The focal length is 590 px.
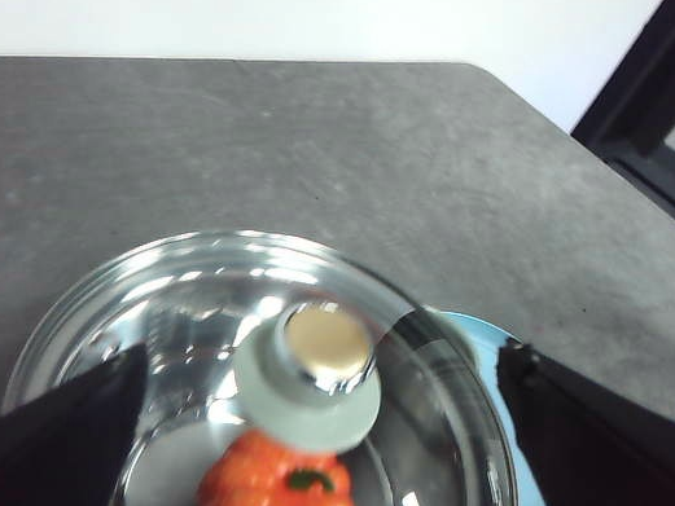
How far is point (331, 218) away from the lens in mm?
641

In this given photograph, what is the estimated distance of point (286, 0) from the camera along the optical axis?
792 millimetres

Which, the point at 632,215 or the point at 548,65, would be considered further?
the point at 548,65

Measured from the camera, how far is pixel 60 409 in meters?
0.096

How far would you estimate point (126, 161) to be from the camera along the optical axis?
1.944ft

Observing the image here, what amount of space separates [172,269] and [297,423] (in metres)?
0.127

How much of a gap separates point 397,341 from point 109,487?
0.867 ft

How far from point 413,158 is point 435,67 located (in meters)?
0.351

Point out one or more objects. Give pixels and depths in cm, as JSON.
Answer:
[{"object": "pumpkin", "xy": [279, 505], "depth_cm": 28.6}]

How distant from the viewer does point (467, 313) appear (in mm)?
605

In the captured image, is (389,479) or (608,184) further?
(608,184)

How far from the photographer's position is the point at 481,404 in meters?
0.327

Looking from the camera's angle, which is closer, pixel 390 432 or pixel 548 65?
pixel 390 432

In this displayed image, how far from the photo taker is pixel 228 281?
1.163ft

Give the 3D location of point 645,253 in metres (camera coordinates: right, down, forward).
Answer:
(0.425, 0.000, 0.825)

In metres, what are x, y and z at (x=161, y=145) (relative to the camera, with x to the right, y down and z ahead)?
(-0.190, -0.116, 0.630)

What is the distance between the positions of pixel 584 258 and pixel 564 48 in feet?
2.236

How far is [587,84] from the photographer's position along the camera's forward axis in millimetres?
1408
